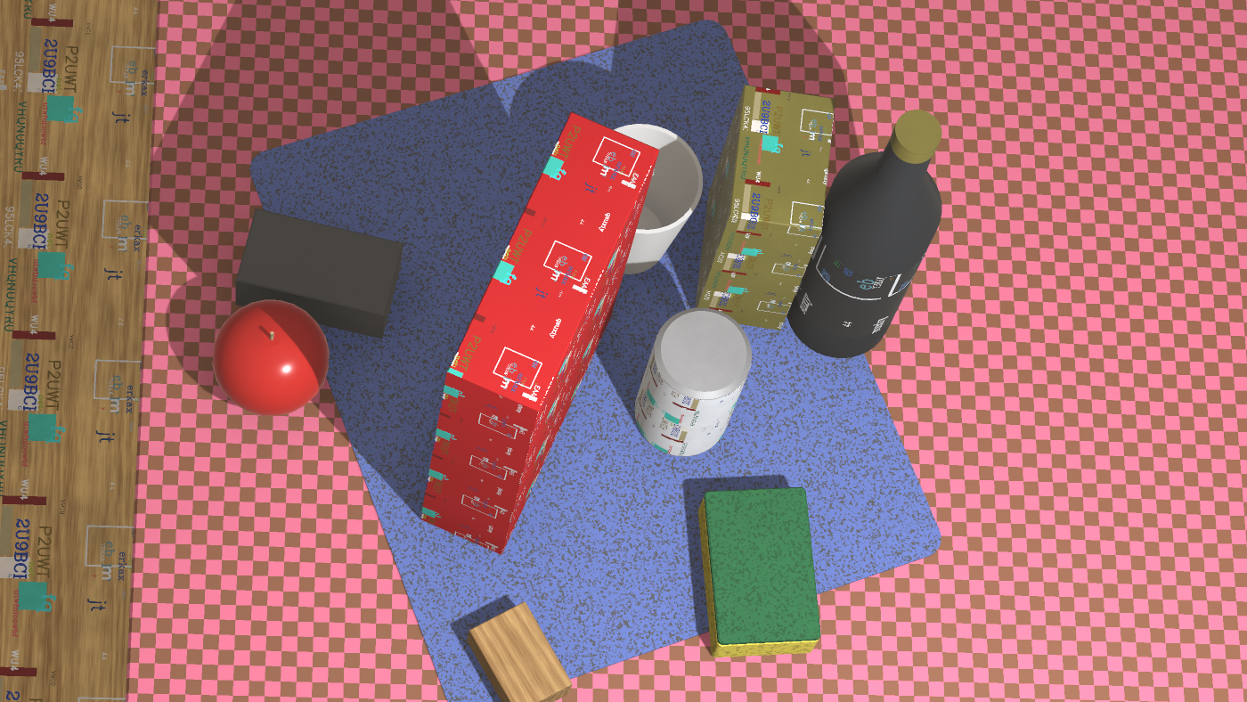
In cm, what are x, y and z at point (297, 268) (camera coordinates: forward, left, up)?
(237.4, 22.4, 5.7)

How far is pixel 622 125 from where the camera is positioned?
2.492 m

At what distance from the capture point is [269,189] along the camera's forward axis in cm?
244.4

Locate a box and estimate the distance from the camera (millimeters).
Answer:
(535,331), 2117 millimeters

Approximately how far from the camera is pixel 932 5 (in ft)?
8.391

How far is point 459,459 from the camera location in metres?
2.230

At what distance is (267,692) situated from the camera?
7.588 ft

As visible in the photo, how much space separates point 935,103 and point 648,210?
234 millimetres

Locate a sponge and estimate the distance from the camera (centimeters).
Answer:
[759,572], 234.1 centimeters

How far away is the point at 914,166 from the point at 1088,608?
38.5 cm

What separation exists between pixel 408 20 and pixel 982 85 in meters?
0.424

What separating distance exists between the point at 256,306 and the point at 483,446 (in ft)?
0.785

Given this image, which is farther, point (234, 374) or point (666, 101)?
point (666, 101)

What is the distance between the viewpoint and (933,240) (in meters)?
2.488

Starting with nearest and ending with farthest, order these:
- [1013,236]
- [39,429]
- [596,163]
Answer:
[596,163], [1013,236], [39,429]

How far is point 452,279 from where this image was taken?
95.84 inches

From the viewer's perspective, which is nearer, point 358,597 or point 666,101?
point 358,597

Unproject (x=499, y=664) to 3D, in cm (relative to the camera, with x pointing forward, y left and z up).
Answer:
(230.9, 8.3, -20.9)

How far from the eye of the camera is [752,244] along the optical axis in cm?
231.4
